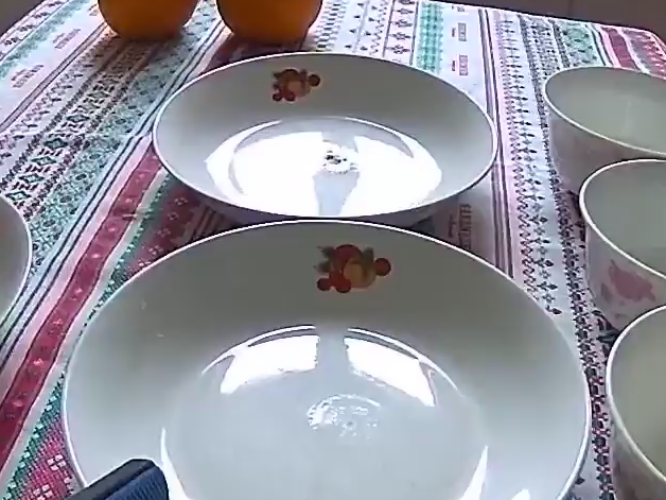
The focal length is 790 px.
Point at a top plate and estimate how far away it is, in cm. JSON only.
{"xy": [301, 134], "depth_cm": 45.3}
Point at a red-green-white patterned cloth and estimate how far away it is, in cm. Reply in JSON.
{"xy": [48, 119], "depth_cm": 45.1}
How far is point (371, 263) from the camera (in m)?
0.332
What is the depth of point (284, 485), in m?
0.258
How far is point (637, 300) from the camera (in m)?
0.308
